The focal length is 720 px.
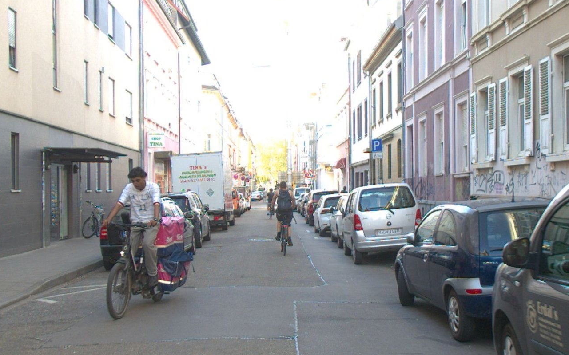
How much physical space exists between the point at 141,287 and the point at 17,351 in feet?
8.28

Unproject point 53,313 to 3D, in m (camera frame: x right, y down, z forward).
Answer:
(-3.17, 1.78, 9.90)

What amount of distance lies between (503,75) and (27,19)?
39.8ft

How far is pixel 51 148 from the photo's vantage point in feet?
65.2

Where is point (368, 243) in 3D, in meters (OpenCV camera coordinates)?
(1.82, 1.37, 15.46)

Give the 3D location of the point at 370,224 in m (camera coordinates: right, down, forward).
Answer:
(1.88, 0.98, 15.58)

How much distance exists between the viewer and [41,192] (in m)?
19.6

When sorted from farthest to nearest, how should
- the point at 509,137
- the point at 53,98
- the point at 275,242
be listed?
the point at 275,242
the point at 53,98
the point at 509,137

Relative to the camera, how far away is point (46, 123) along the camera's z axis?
20342mm

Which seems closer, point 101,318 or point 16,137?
point 101,318

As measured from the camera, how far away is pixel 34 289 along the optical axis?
12.2 m

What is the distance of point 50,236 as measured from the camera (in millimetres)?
20425

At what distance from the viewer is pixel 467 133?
811 inches

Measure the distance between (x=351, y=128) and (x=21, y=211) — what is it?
35129 millimetres

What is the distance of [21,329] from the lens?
8.85 metres

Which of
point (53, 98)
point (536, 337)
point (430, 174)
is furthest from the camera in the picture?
point (430, 174)

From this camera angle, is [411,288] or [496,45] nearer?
[411,288]

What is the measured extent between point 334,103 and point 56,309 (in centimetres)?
5526

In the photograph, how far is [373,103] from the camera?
4043cm

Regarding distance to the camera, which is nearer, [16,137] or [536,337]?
[536,337]

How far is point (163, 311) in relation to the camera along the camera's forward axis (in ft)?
31.2

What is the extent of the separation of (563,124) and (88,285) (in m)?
9.51

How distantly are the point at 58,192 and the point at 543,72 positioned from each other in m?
14.2
